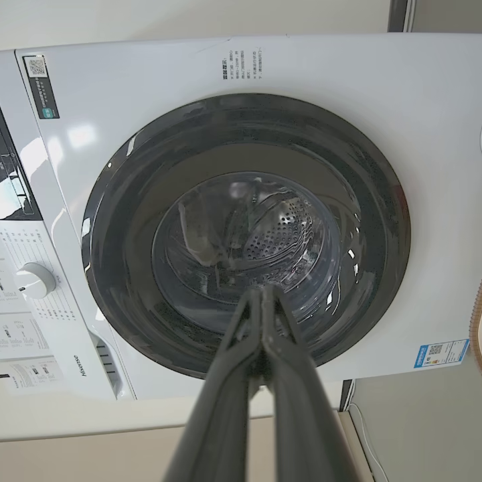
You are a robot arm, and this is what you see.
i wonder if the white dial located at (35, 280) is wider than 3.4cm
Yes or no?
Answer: yes
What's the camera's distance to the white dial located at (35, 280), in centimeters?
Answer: 49.7cm
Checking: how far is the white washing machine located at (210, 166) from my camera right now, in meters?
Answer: 0.418m
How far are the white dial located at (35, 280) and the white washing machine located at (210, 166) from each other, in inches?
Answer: 12.9in
